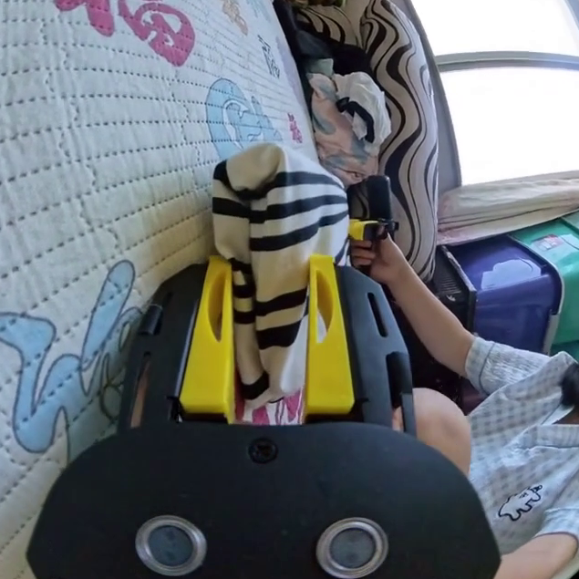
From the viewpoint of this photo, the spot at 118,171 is 8 cm away.
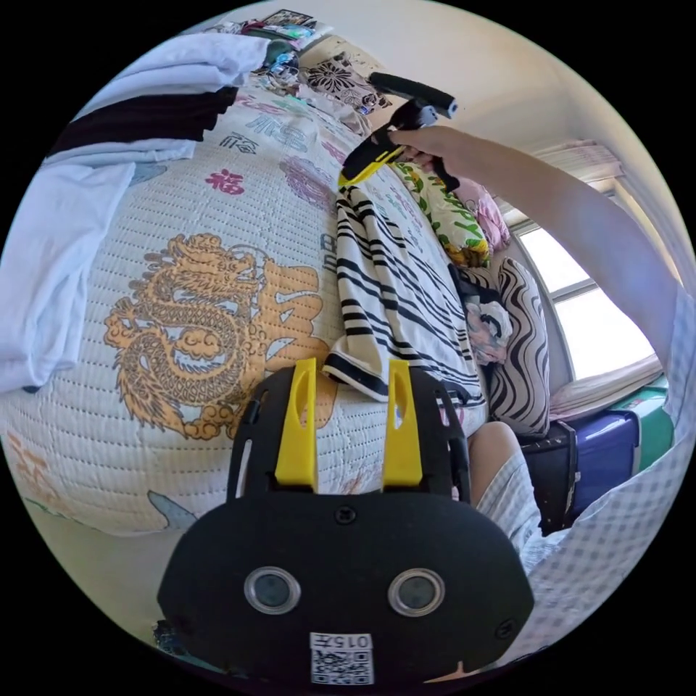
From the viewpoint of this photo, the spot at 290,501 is 5 cm away.
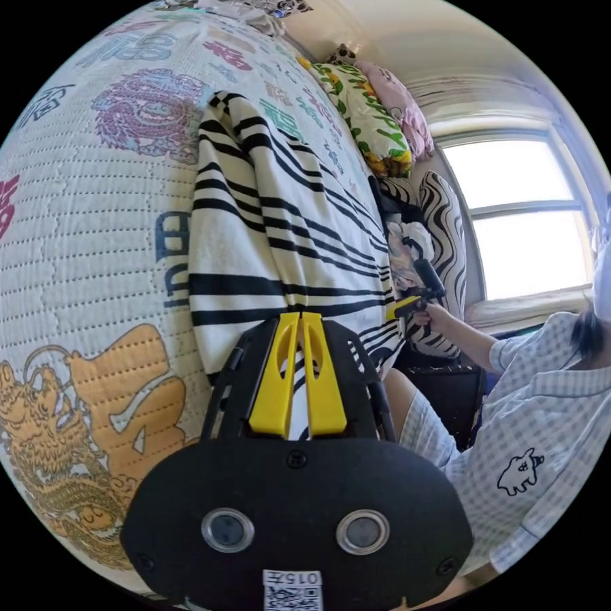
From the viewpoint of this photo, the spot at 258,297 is 13 cm away.
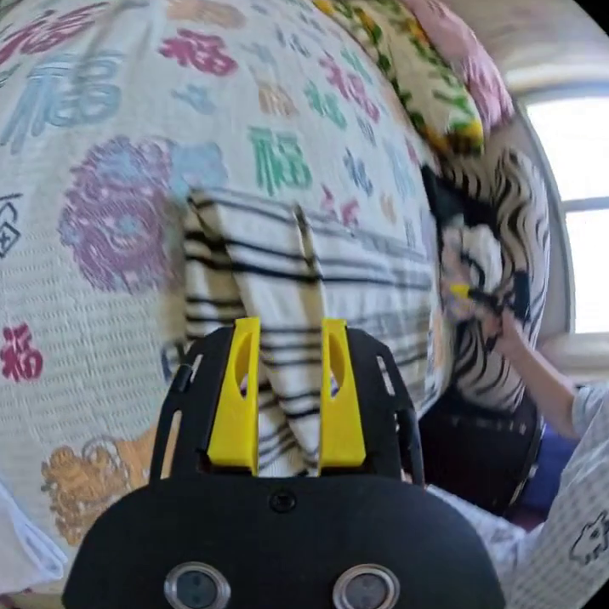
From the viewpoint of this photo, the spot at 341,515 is 4 cm away.
